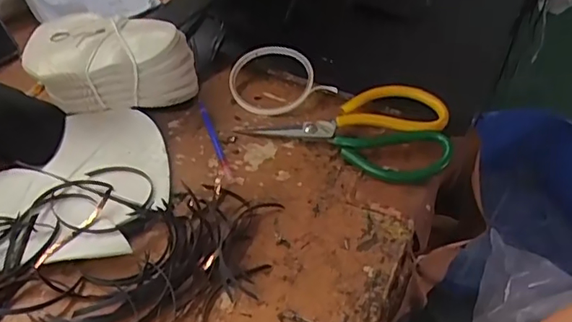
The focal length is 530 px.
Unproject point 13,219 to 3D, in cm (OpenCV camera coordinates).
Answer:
(-20.0, 4.3, 39.0)

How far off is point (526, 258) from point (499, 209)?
46.3 cm

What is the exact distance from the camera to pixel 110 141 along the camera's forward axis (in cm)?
47.3

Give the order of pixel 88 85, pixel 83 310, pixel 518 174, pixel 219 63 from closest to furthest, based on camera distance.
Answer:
pixel 83 310
pixel 88 85
pixel 219 63
pixel 518 174

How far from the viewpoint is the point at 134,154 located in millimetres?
465

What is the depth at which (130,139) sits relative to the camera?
1.563 feet

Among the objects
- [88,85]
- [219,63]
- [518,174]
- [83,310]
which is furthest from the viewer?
[518,174]

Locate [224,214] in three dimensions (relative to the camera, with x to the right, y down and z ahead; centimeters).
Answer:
(-4.9, 4.3, 42.4)

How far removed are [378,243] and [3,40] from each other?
0.443 m

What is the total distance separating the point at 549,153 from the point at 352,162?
43.60 inches

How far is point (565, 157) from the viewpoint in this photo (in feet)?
4.627

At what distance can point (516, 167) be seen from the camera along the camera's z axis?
4.572ft

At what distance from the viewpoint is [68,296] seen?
36.1 centimetres

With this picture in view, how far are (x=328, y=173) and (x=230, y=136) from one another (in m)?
0.098

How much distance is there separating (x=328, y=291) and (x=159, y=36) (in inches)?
10.55

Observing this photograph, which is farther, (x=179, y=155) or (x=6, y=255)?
(x=179, y=155)

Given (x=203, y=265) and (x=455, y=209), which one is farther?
(x=455, y=209)

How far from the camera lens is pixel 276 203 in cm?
43.2

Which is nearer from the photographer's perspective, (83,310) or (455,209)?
(83,310)

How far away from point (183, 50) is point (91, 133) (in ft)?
0.372

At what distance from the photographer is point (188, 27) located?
582 mm

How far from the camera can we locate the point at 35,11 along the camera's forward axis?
602 mm

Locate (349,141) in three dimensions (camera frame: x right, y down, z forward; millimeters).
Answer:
(58, -17, 480)
